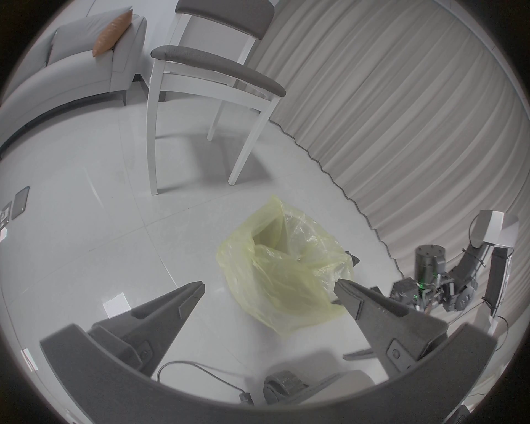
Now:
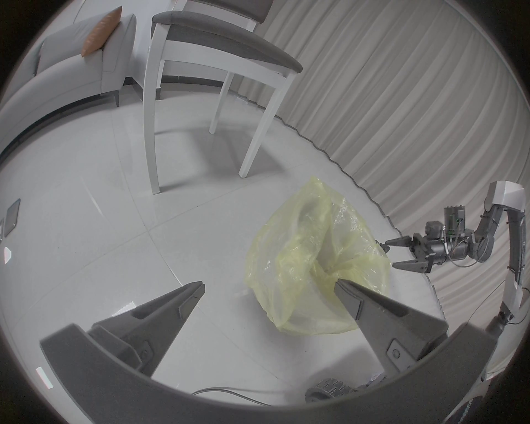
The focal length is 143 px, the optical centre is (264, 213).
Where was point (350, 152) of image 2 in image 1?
[342, 164]
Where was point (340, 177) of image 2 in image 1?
[330, 188]
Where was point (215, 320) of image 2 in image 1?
hidden
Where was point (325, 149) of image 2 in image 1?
[319, 159]
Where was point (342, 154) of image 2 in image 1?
[334, 166]
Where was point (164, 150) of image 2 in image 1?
[164, 154]
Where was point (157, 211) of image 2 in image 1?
[154, 210]
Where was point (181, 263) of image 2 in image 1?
[170, 255]
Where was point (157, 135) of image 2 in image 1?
[159, 139]
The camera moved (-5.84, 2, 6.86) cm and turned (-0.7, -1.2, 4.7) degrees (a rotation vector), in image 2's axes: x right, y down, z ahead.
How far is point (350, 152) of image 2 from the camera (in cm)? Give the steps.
Same point in image 1: (342, 164)
Lens distortion: too large to triangulate
Depth by eye ≈ 118.6 cm
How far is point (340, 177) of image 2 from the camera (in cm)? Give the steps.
Same point in image 1: (330, 188)
Lens distortion: too large to triangulate
Depth by eye ≈ 114.6 cm
